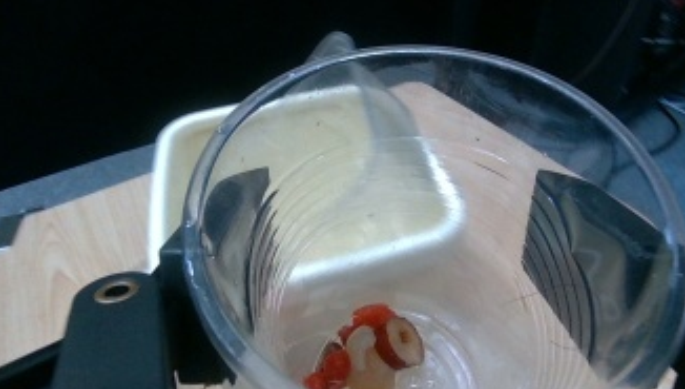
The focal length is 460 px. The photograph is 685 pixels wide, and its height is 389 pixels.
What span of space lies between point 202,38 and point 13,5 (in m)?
0.409

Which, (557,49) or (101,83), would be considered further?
(557,49)

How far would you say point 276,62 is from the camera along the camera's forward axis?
136.9cm

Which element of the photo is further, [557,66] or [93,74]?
[557,66]

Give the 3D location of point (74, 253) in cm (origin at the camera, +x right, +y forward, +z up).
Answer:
(-24.3, 42.1, -5.3)

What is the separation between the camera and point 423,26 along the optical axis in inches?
60.01

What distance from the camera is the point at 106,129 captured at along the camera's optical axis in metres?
1.268

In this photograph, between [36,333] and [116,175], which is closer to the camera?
[36,333]

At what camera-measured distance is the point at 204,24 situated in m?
1.198

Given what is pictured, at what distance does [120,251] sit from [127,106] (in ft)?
3.159

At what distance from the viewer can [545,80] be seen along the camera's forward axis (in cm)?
10.5

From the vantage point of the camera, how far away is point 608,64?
1305 millimetres

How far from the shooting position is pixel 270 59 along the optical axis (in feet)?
4.446

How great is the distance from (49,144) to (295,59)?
71.1 cm

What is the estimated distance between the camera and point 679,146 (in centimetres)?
147.0

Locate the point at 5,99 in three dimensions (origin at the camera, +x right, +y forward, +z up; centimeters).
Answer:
(-79.8, 108.9, 22.4)

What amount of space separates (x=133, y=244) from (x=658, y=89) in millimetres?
1773

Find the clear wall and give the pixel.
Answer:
[225,129]
